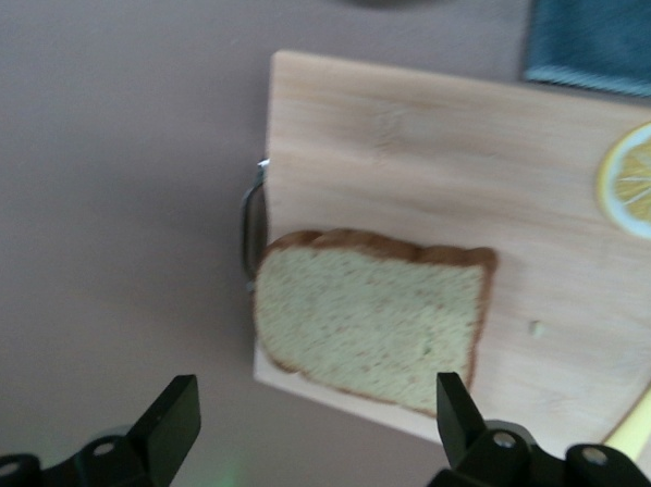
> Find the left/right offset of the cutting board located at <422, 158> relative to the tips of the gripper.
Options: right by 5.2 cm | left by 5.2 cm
right by 5.2 cm
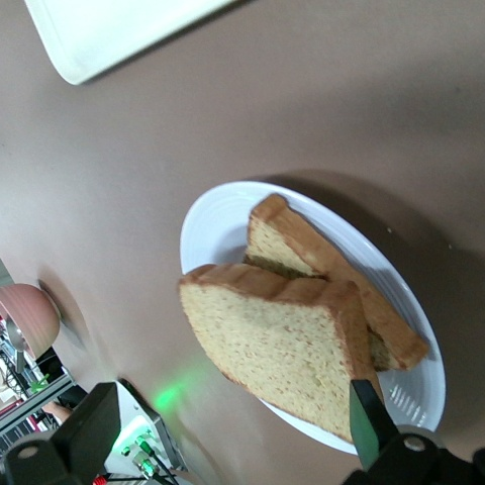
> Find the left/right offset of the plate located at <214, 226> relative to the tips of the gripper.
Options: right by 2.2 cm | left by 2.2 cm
left by 2.2 cm
